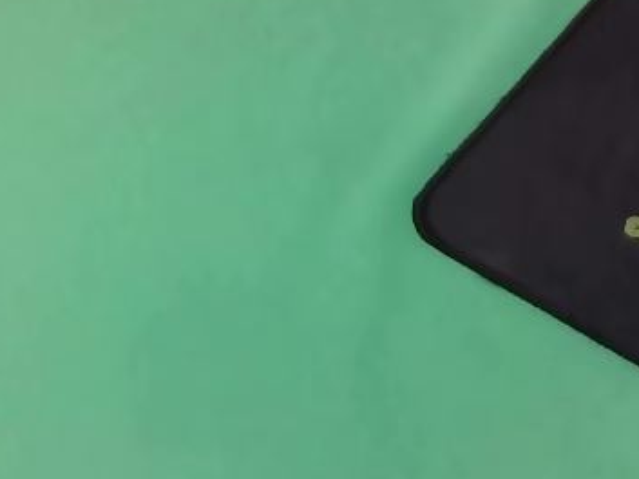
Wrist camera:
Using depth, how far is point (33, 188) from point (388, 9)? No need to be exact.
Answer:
18 centimeters
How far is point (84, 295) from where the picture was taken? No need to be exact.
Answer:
41 centimeters
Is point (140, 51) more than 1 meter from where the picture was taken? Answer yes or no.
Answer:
no
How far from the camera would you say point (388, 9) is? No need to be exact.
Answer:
50 centimeters
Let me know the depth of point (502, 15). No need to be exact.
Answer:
49 centimeters
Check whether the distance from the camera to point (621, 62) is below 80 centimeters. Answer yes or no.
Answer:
yes
